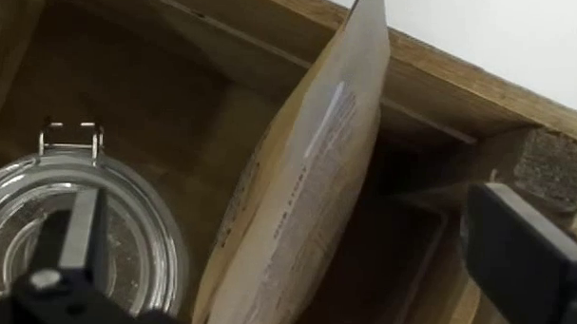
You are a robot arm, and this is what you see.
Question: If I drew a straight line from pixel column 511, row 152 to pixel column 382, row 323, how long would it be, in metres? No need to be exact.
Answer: ~0.14 metres

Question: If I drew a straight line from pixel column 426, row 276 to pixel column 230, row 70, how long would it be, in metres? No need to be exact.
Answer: ~0.14 metres

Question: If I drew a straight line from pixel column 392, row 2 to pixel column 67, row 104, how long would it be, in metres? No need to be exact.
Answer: ~0.19 metres

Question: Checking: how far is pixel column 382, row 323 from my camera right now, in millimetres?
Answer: Around 349 millimetres.

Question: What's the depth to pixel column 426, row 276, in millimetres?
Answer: Around 325 millimetres.

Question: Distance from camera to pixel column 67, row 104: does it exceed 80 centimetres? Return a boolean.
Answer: false

